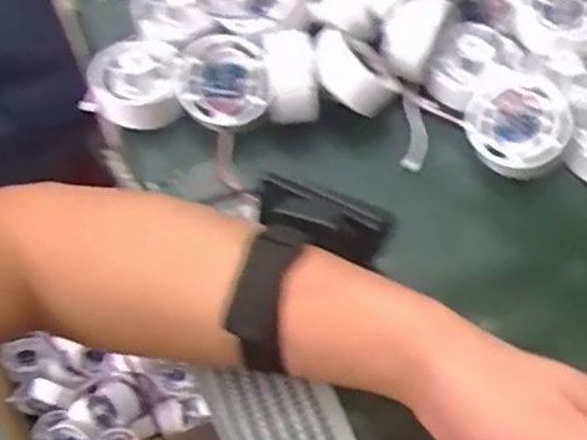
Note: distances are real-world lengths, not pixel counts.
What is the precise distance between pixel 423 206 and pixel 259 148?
106 millimetres

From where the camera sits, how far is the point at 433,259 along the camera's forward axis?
424 millimetres

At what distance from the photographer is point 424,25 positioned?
0.451 m

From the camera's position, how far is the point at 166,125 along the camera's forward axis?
473 mm

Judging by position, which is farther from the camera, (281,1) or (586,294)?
(281,1)

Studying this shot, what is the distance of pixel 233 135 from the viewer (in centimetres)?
46.2

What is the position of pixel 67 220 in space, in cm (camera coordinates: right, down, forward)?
(-10.9, 0.0, 36.9)

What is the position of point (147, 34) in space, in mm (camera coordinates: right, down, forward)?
(-96, -123, 499)

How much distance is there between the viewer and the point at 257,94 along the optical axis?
0.456 m

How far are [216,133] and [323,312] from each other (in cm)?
17.9

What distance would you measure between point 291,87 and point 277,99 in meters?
0.011

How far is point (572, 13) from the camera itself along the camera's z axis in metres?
0.460

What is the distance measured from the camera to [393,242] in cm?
41.9

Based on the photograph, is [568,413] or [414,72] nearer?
[568,413]

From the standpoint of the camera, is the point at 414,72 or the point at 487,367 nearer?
the point at 487,367

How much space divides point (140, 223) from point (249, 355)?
0.082 metres

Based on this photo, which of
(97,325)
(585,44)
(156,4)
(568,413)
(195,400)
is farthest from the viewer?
(195,400)

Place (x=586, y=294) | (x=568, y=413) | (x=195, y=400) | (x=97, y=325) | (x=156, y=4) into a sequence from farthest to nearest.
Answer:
(x=195, y=400)
(x=156, y=4)
(x=586, y=294)
(x=97, y=325)
(x=568, y=413)

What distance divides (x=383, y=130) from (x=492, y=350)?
19.6 cm

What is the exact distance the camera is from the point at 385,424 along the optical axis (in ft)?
1.227

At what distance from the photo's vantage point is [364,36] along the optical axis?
1.578 feet

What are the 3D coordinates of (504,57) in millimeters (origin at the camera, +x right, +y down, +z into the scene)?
(137, -105, 480)

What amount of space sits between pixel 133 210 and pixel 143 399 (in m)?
0.652
